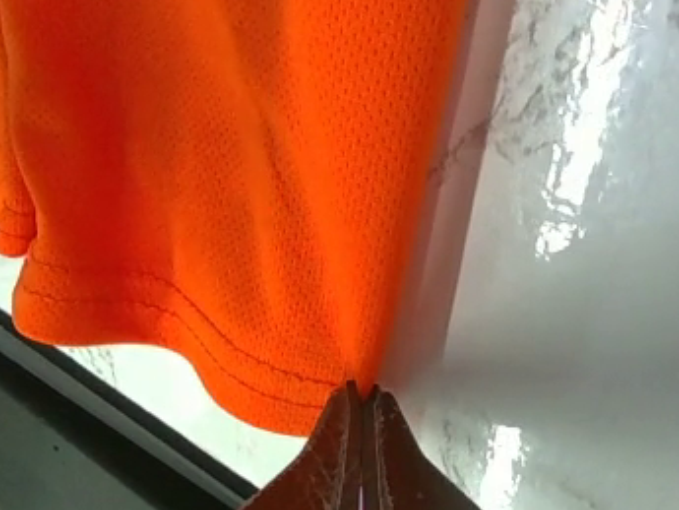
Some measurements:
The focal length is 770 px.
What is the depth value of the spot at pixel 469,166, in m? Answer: It's about 0.125 m away.
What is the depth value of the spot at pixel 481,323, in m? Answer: It's about 0.134 m away.
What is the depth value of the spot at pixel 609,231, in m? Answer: It's about 0.113 m away.
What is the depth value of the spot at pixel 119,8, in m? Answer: It's about 0.153 m away.
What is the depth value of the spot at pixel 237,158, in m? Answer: It's about 0.149 m away.
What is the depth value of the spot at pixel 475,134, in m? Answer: It's about 0.122 m away.
